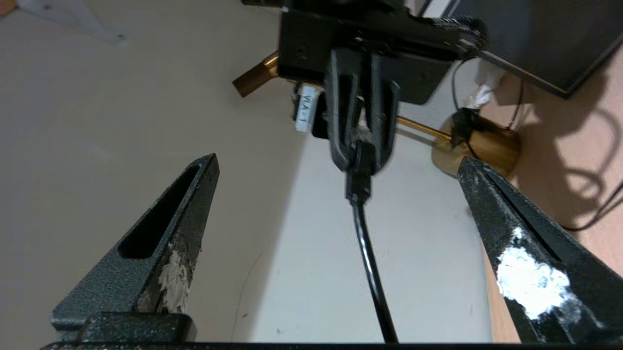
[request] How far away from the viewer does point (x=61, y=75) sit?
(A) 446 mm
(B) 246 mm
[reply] A
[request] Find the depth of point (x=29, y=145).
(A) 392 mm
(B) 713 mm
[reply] A
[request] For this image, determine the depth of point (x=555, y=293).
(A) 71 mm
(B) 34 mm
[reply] A
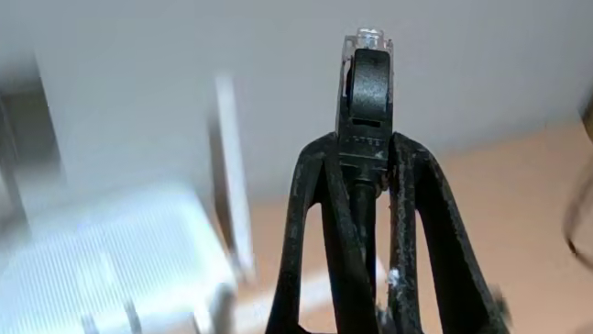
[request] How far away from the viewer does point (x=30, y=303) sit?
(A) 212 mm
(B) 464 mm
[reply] B
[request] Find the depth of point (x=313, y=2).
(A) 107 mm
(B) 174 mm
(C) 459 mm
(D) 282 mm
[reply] C
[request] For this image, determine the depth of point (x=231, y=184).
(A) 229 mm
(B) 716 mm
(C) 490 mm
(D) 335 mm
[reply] C
